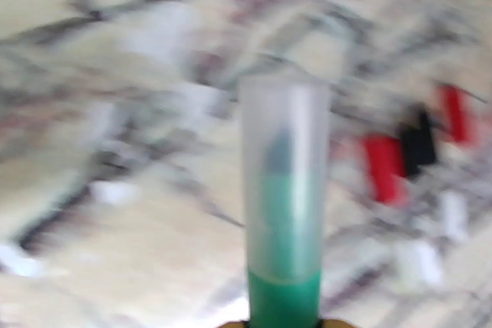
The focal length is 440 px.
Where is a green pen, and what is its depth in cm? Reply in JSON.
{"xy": [284, 113], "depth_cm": 6.8}
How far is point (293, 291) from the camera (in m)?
0.074
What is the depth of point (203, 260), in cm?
19.3
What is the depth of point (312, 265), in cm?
7.5
